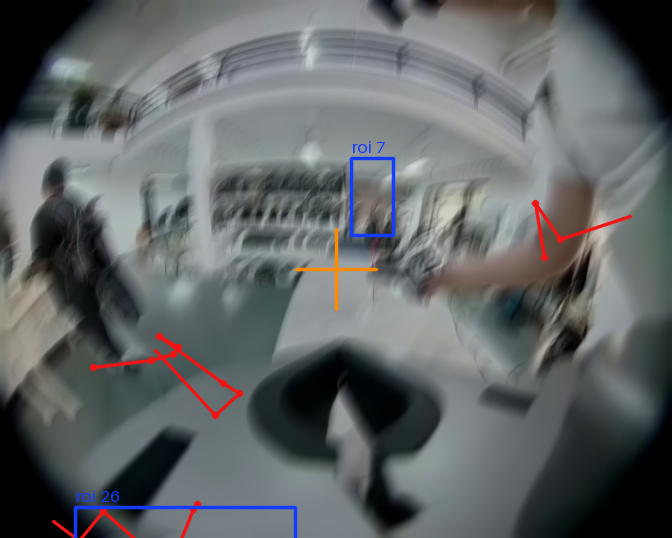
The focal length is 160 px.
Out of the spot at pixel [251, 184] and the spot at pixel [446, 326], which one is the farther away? the spot at pixel [251, 184]
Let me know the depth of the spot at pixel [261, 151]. 3.65 m
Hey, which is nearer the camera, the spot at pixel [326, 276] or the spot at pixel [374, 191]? the spot at pixel [326, 276]
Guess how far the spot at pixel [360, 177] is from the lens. 4.94 m
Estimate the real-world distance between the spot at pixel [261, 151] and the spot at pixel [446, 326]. 5.38 m
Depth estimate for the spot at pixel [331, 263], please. 1.01 m
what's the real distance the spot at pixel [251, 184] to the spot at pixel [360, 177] 3.81 m
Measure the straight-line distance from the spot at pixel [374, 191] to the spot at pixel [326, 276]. 5.22 m
